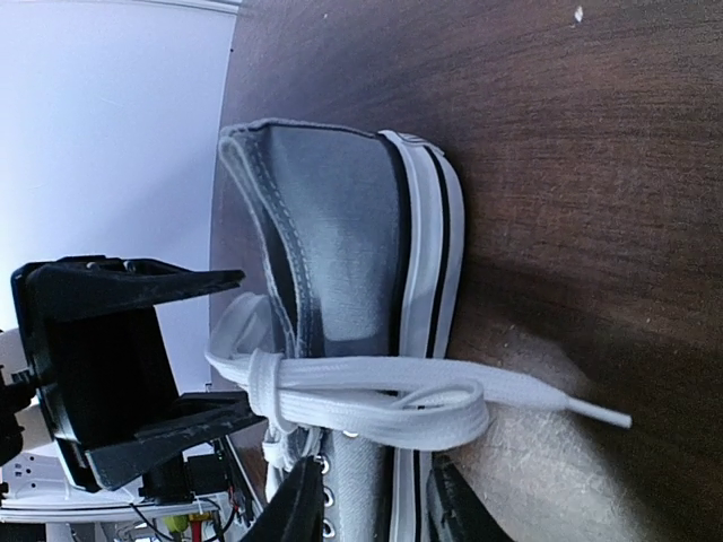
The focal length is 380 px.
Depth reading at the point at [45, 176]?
Around 0.467 m.
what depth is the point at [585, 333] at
Around 0.092 m.
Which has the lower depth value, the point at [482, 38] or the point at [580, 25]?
The point at [580, 25].
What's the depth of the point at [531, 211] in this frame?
Around 0.108 m.
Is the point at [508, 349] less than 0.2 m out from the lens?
Yes.
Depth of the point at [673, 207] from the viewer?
Around 0.071 m.
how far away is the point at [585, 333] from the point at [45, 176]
Around 0.722 m.
